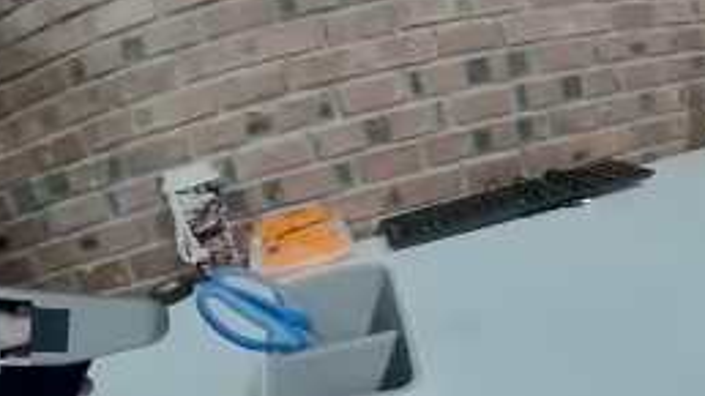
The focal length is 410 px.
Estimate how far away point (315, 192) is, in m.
0.677
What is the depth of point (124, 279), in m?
0.678
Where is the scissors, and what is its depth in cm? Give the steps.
Pixel: (244, 296)
Opposite edges: (206, 282), (304, 347)
Apparent size = sqrt((304 - 206)^2 + (347 - 282)^2) = 118 px
Real size: about 7.6 cm
Depth = focal length * real size / apparent size = 410 * 7.6 / 118 = 26.4 cm
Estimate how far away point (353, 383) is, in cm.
25.1
